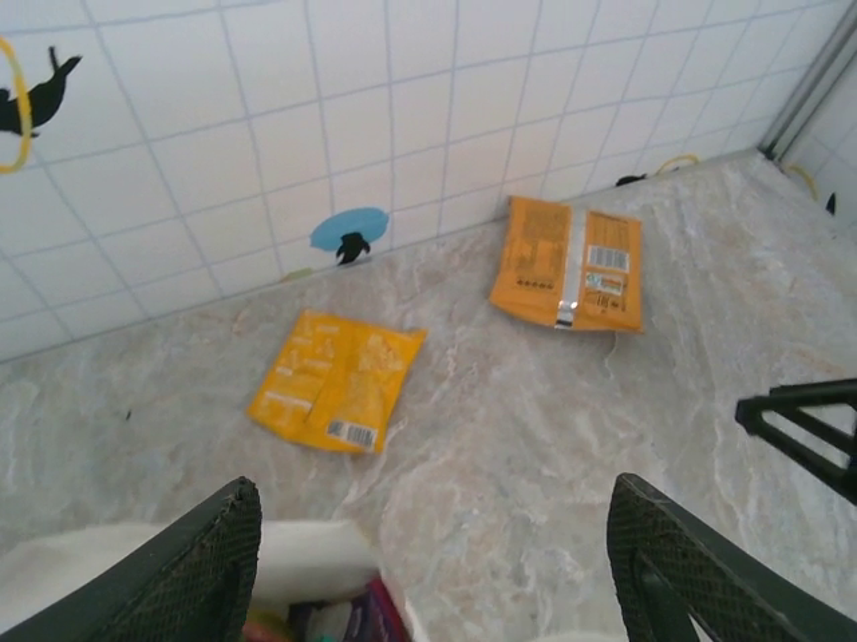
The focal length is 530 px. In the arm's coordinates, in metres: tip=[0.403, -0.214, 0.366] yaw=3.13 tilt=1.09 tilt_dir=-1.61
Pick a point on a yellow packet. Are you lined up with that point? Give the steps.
Yellow packet: pixel (336, 381)
Where the gripper would land if it went straight down: below the image
Error right in the image ≈ -0.070 m
Error up in the image ≈ 0.209 m
Image right, in the arm's axes = (cos(yaw), sin(yaw)) = (cos(3.13), sin(3.13)) = (-1.000, 0.012)
Image up, in the arm's axes = (-sin(yaw), cos(yaw)) = (-0.012, -1.000)
Move = error right × image right + error up × image up = -0.070 × (-1.000, 0.012) + 0.209 × (-0.012, -1.000) = (0.067, -0.210) m
New position = tip + move = (0.403, -0.214) + (0.067, -0.210) = (0.470, -0.424) m
Distance to move = √(0.067² + (-0.210)²) = 0.220 m
Lined up (within 0.02 m)? 0.220 ≥ 0.02, so no
